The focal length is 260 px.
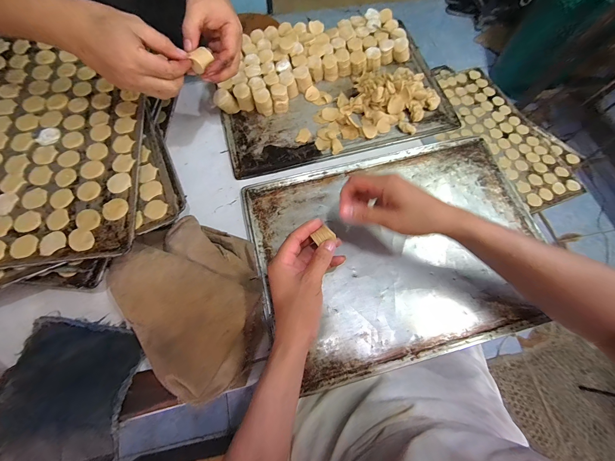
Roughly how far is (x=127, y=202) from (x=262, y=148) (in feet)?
0.790

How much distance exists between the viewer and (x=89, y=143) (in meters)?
0.403

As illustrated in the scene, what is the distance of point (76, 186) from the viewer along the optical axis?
1.234 ft

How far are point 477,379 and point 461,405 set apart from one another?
3.40 inches

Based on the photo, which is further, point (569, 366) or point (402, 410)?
point (569, 366)

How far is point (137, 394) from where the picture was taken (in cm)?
33.0

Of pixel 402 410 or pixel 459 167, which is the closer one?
pixel 402 410

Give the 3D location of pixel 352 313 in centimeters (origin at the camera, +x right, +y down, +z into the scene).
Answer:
(6.7, 12.4, 38.6)

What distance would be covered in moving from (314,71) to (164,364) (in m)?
0.569

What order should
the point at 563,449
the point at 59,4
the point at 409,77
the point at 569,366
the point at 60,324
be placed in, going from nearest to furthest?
the point at 59,4, the point at 60,324, the point at 409,77, the point at 563,449, the point at 569,366

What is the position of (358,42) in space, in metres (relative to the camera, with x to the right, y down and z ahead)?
(0.107, -0.393, 0.540)

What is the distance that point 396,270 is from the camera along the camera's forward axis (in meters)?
0.407

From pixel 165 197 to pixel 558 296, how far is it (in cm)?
52.3

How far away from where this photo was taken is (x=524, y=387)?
3.377ft

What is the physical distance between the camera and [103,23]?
0.293m

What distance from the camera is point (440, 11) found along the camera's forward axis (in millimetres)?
1870

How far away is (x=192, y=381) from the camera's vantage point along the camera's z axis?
32.9cm

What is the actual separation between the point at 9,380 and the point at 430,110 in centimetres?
79.7

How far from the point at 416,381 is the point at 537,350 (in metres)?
1.021

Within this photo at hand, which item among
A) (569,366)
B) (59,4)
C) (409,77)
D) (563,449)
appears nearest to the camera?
(59,4)

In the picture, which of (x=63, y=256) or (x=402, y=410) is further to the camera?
(x=402, y=410)

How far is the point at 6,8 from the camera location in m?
0.292

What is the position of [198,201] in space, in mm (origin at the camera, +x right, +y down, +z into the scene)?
(-192, -51, 455)
